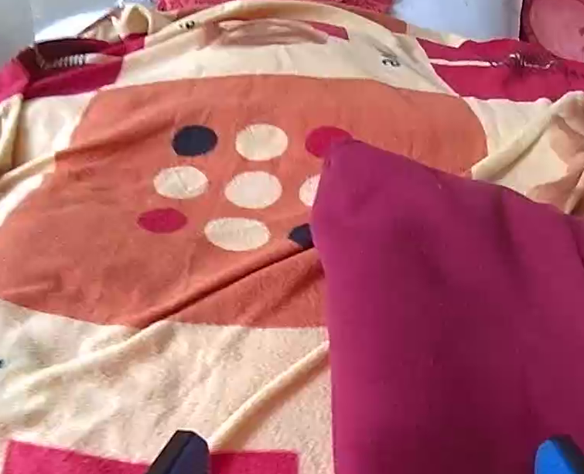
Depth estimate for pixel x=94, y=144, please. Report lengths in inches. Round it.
14 inches.

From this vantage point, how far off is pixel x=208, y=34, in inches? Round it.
19 inches.

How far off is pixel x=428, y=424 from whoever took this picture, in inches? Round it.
6 inches.

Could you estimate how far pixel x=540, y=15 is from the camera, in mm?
799 millimetres.

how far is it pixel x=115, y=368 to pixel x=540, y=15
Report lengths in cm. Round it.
97 centimetres.

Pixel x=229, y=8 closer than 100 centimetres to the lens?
Yep.

